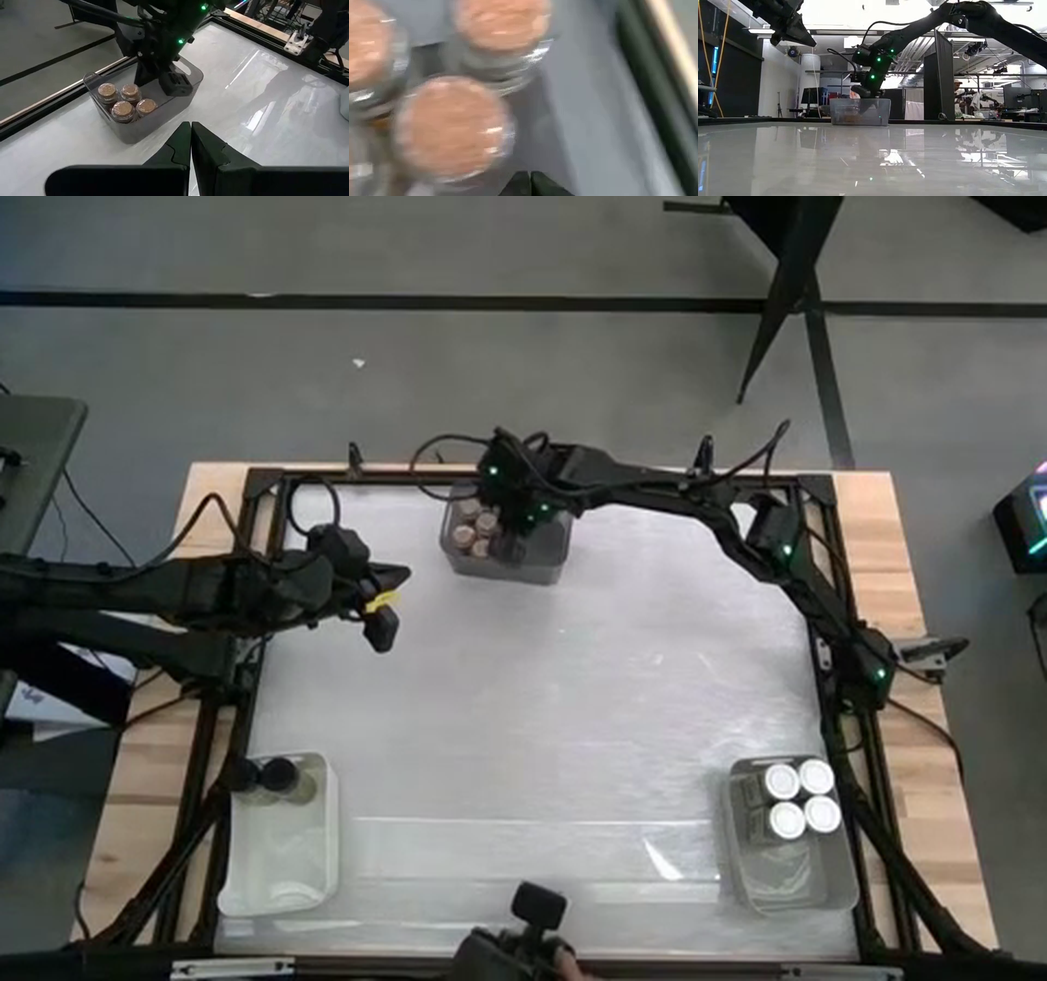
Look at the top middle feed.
Q: Width of the jars located at x=450, y=128 please. Reply in plain English.
A: It measures about 3.6 cm.
Q: What's the camera's distance to the jars located at x=450, y=128? Reply in plain English.
A: 8.8 cm.
